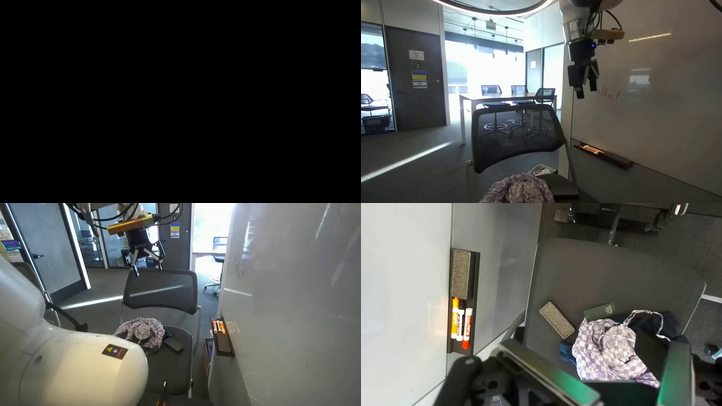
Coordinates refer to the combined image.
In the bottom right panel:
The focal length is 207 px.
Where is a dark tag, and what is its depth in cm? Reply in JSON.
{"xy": [600, 312], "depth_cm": 64.6}
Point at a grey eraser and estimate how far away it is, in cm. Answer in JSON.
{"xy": [557, 319], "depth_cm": 66.7}
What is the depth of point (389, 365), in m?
0.427
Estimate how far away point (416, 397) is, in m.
0.528
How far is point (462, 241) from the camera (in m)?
0.581
